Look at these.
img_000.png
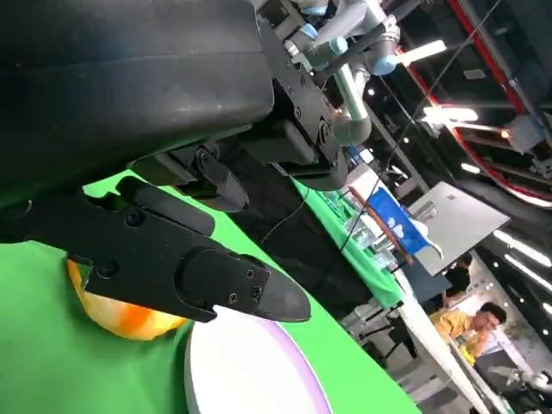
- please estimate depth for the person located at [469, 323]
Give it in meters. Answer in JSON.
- {"answer_m": 2.60}
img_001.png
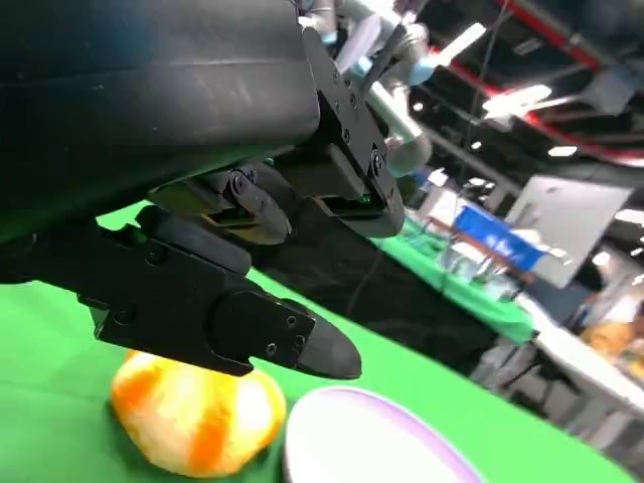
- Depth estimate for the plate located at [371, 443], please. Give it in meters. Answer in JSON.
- {"answer_m": 0.32}
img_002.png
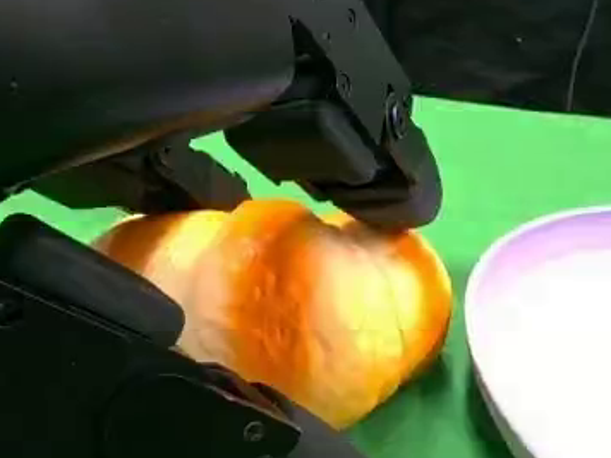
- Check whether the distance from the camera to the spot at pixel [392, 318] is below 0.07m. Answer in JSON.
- {"answer": false}
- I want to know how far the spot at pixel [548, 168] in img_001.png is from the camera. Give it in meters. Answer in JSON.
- {"answer_m": 5.87}
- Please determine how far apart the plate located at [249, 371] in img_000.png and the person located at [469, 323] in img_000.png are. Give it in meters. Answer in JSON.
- {"answer_m": 2.82}
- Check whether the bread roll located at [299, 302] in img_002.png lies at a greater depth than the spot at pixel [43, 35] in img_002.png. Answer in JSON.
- {"answer": true}
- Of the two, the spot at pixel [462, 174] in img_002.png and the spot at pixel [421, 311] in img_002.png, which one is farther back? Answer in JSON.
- {"answer": "spot at pixel [462, 174] in img_002.png"}
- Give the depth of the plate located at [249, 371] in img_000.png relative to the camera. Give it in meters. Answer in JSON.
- {"answer_m": 0.32}
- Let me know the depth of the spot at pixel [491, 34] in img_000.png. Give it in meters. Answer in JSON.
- {"answer_m": 3.56}
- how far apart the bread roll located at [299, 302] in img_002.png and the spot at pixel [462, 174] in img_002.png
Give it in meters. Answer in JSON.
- {"answer_m": 0.22}
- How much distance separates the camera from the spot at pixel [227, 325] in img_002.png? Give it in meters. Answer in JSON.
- {"answer_m": 0.14}
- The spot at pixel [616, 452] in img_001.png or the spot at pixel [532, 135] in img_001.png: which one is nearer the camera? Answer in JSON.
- {"answer": "spot at pixel [616, 452] in img_001.png"}
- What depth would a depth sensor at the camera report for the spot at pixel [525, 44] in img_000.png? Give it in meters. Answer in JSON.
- {"answer_m": 3.47}
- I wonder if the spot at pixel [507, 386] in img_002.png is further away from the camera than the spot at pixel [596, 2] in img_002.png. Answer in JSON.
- {"answer": false}
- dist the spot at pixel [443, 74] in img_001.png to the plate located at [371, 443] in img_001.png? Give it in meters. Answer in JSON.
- {"answer_m": 6.24}
